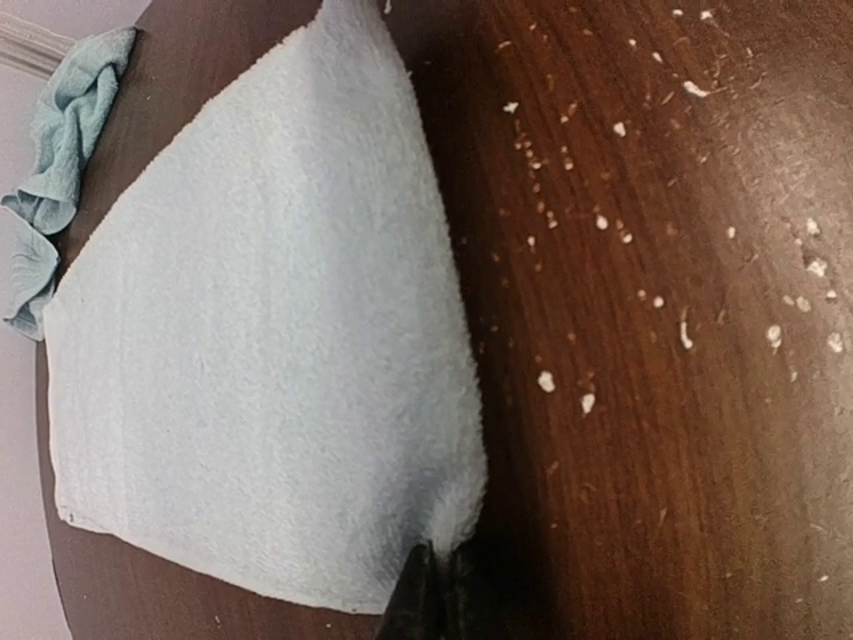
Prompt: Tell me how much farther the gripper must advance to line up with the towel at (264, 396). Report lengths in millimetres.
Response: ~34 millimetres

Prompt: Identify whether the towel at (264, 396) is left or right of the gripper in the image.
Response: left

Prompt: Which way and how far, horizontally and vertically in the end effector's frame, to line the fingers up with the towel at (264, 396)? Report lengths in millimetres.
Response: left by 49 millimetres and up by 24 millimetres

